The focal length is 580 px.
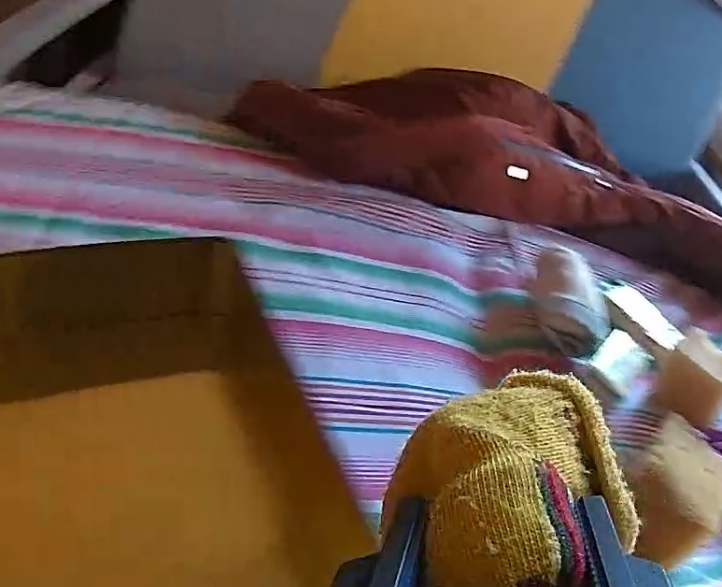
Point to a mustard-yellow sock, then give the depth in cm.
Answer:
[513,491], 10.2 cm

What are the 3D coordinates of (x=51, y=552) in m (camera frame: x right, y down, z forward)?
(-0.133, 0.097, 0.194)

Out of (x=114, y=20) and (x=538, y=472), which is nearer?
(x=538, y=472)

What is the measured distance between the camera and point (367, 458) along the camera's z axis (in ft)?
0.900

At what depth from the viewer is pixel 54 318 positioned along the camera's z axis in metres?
0.266

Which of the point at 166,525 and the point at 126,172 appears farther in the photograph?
the point at 126,172

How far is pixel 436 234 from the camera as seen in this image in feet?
1.451

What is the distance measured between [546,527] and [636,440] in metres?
0.292

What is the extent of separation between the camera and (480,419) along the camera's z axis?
0.122 m

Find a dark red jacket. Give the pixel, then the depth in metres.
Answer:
[513,144], 0.453 metres

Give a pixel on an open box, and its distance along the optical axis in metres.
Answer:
(74, 454), 0.230 metres

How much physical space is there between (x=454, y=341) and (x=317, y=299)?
91mm

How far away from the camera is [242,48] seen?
0.893m

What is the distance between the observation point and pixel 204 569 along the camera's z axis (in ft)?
0.691

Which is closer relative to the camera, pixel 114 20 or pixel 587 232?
pixel 587 232

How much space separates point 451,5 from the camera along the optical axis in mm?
868

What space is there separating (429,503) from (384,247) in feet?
1.000

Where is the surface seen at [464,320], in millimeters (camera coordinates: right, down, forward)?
(70, 18, 384)

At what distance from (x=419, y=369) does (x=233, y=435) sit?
118 millimetres

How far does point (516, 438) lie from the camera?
4.54 inches

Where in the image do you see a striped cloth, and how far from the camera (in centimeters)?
(46,172), 36.3 centimeters
